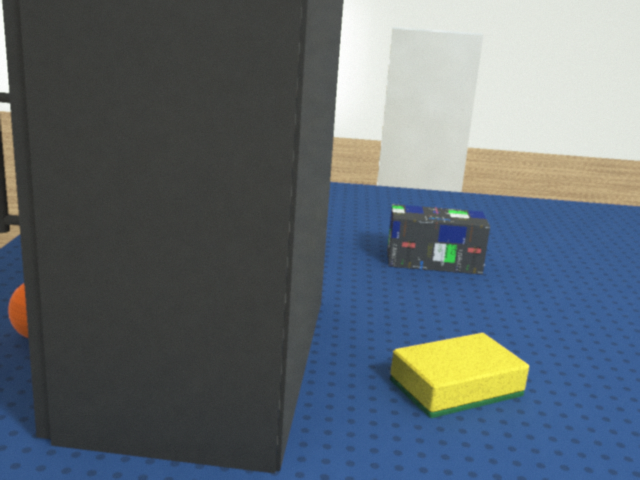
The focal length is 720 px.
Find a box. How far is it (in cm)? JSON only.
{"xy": [437, 239], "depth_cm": 98.7}
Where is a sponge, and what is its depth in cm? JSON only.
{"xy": [458, 374], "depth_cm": 67.1}
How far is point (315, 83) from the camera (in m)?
0.552
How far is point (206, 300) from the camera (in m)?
0.529
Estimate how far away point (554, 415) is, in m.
0.681
